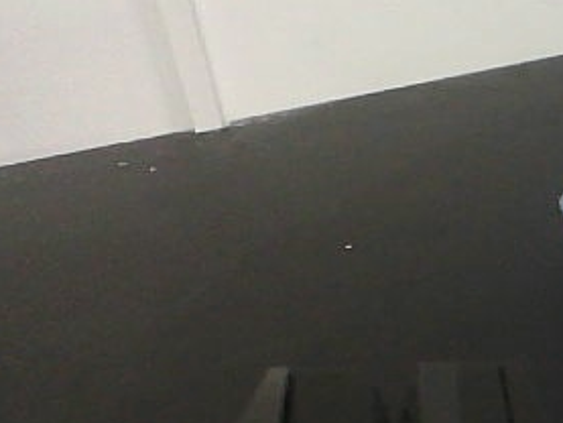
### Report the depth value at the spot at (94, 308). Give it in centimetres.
Around 59.0 centimetres.

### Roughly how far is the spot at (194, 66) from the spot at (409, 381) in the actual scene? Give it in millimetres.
Around 461 millimetres.

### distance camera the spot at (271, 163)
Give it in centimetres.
Around 74.1 centimetres.

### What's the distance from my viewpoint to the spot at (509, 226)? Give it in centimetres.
Around 55.6 centimetres.

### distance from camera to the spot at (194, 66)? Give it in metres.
Around 0.839 metres.

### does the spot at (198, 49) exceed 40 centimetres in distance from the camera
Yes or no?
Yes.

